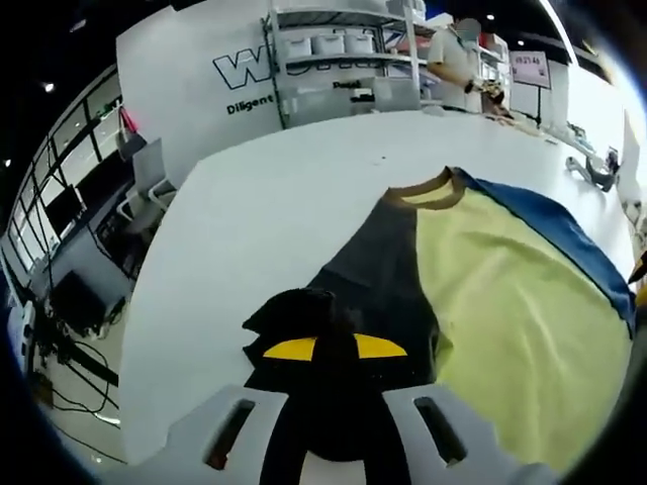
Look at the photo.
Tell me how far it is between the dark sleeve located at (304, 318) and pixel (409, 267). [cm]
~12 cm
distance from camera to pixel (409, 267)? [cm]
~19 cm
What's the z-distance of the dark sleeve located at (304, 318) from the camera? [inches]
~4 in
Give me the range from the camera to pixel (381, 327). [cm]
~14 cm
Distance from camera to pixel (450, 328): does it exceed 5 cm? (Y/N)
Y
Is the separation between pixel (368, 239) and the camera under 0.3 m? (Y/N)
Y
